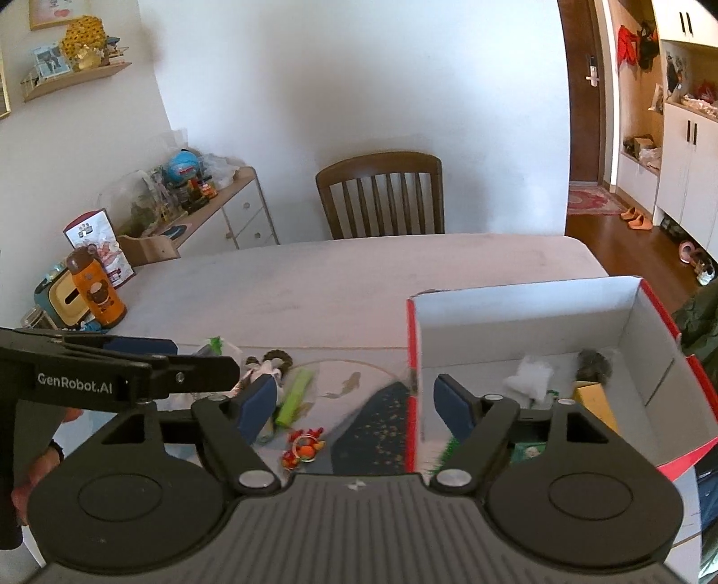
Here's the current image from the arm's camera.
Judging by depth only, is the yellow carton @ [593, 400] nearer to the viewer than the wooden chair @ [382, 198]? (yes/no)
yes
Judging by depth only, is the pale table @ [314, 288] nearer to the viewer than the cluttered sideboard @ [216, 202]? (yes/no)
yes
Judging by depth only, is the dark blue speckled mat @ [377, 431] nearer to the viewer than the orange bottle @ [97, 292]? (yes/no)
yes
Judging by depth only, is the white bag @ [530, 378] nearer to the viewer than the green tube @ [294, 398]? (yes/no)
yes
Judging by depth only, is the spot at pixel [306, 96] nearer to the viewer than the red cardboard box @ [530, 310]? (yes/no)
no
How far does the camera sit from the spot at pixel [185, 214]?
It's 105.5 centimetres away.
